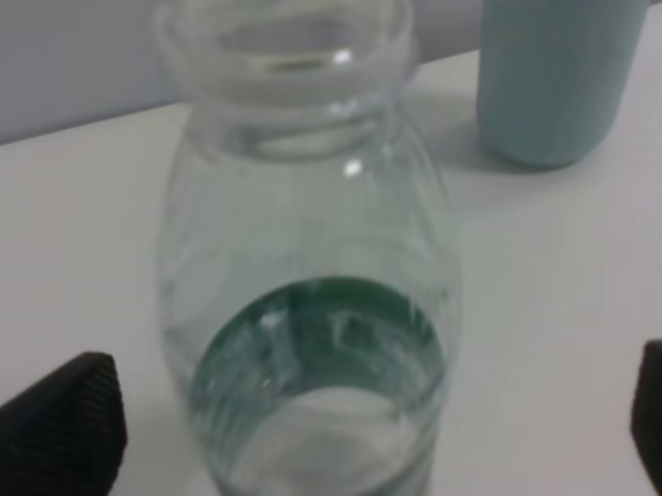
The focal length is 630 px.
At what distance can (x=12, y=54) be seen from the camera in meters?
0.351

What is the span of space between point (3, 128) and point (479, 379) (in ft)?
0.992

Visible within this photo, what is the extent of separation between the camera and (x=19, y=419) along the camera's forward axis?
9.6cm

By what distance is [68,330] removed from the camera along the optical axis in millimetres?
235

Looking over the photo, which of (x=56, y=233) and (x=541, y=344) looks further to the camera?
(x=56, y=233)

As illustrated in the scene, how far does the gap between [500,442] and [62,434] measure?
139 millimetres

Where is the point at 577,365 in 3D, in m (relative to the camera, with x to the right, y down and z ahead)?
(0.083, 0.039, 0.219)

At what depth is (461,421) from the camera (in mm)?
204

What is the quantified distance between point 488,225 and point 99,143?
0.677 ft

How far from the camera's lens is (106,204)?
0.954 ft

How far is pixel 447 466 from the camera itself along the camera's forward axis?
19.3 centimetres

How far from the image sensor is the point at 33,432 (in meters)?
0.095

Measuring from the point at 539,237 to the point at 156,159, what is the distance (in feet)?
0.633

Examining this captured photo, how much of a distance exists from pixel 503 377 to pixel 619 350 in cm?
4.3

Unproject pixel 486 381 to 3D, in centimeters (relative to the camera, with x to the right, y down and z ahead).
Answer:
(5.1, 4.4, 21.5)

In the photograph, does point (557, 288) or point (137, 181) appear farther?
point (137, 181)

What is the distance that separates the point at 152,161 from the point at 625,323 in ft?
0.761

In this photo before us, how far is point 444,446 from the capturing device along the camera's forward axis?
198mm

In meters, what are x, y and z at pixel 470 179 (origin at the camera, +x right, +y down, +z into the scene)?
(0.064, -0.035, 0.304)

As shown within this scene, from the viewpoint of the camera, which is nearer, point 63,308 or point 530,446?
point 530,446

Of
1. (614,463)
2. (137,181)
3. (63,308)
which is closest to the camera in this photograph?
(614,463)

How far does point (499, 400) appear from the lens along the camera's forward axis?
0.210m

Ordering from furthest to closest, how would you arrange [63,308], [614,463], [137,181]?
[137,181] → [63,308] → [614,463]
